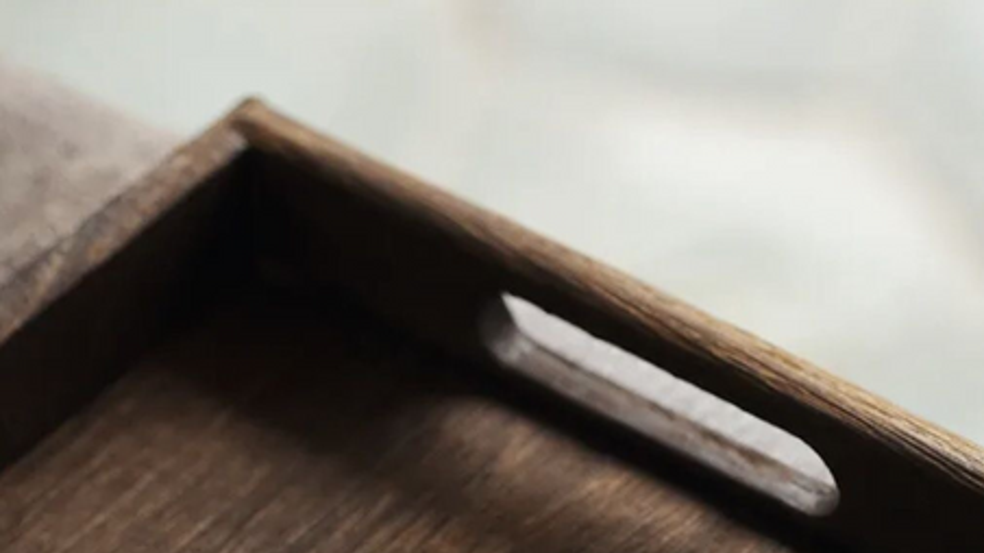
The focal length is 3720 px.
quick check: pixel (623,551) or pixel (865,79) closer to cam?

Pixel (623,551).

Give me the depth of the handle cutout.

78.5 centimeters.

what depth is pixel (741,72) at

95.6 centimeters.

From the camera, how far is pixel (140,412)?

80.9 centimeters.

Measure the handle cutout at (658,403) to pixel (865,79), straight line.

19.5 centimeters.

